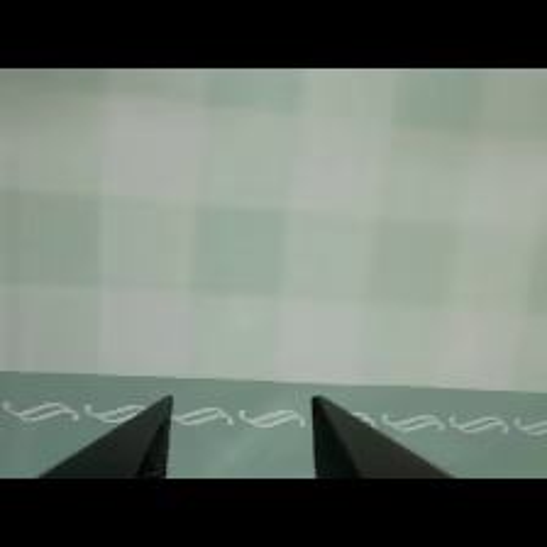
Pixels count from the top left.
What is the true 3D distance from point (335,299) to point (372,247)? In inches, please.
It's about 1.2 inches.
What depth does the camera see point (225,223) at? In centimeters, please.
25.8 centimeters.
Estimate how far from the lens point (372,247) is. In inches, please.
Maybe 10.7 inches.
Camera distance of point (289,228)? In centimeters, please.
About 26.4 centimeters from the camera.
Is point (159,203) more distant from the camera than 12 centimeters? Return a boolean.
true
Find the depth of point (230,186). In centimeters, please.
25.5 centimeters or so.
